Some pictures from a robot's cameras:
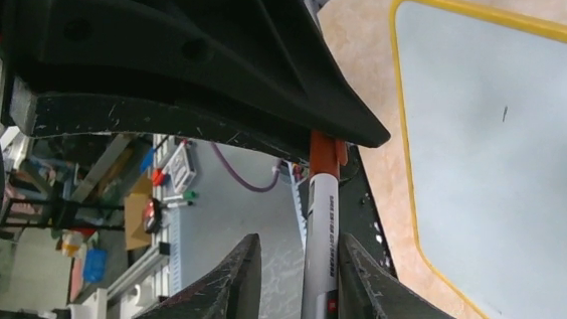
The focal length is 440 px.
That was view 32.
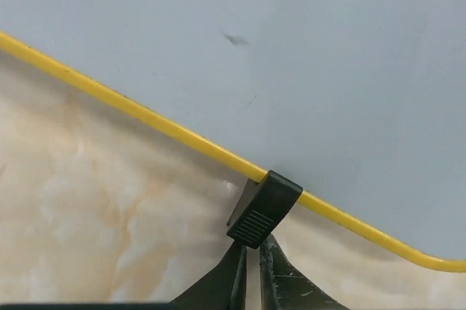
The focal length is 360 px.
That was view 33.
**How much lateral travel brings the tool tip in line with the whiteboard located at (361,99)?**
Around 0.036 meters to the right.

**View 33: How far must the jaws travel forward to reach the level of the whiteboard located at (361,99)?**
The whiteboard located at (361,99) is 0.021 meters ahead.

